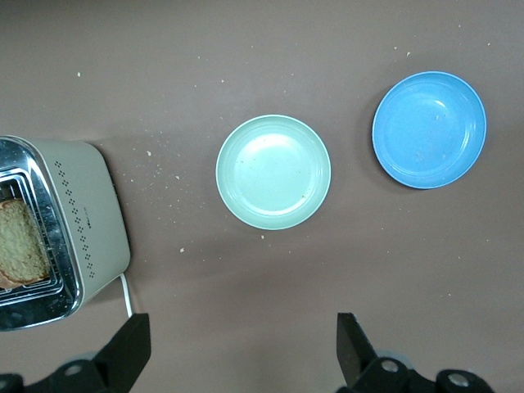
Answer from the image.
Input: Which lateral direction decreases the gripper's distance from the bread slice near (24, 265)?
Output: left
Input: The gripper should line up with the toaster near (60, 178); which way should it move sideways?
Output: left
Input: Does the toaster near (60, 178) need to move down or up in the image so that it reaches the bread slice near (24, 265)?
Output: down
